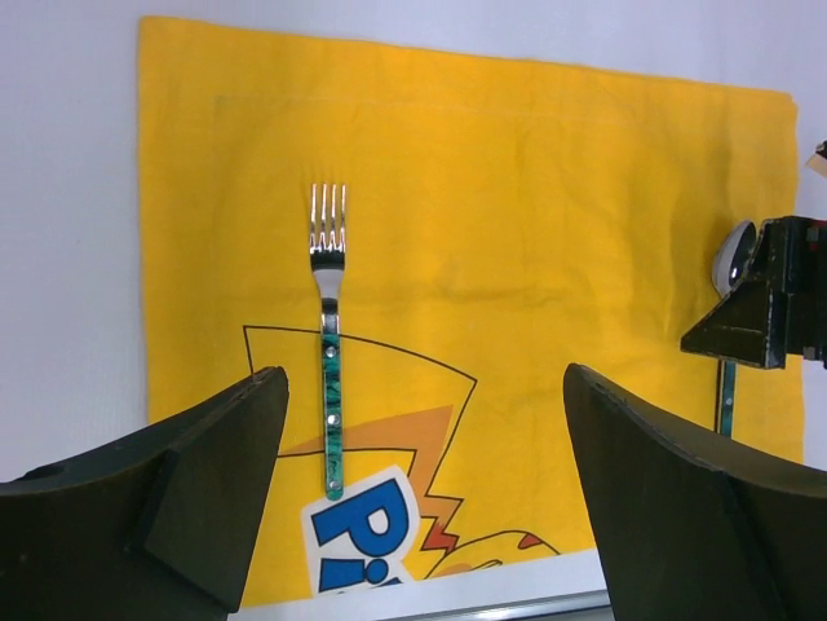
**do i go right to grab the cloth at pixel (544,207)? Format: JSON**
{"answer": true}

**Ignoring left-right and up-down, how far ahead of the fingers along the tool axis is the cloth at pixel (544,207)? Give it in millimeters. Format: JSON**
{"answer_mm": 233}

